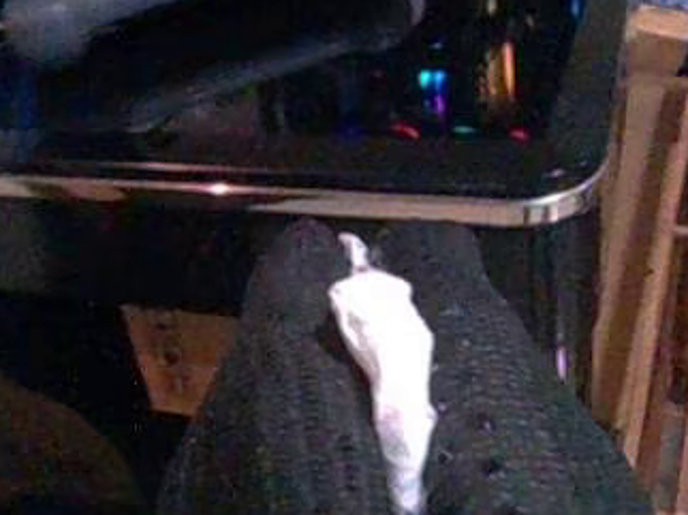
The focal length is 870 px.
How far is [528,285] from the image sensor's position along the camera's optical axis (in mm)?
284

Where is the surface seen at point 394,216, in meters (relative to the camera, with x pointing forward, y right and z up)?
(0.282, 0.016, 0.014)

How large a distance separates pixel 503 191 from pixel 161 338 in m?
0.314

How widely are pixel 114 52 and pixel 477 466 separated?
36.7 centimetres

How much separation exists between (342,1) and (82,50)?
0.121 meters

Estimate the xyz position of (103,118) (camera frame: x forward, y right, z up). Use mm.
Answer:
(344, -97, 57)

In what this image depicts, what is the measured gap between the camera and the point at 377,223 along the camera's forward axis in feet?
0.937

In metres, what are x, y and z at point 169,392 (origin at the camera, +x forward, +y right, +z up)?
(0.557, -0.111, -0.085)

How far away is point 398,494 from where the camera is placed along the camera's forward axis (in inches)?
2.47

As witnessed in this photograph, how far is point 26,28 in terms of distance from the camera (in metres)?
0.351

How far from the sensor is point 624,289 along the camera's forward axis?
58.9 cm

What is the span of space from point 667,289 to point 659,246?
3.5cm

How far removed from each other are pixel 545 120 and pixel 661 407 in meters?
0.249

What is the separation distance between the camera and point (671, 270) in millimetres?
561

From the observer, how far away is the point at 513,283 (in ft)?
0.934

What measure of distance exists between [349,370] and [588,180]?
0.217 meters

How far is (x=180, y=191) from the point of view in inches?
11.95

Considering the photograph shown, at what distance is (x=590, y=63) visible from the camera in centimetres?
31.8
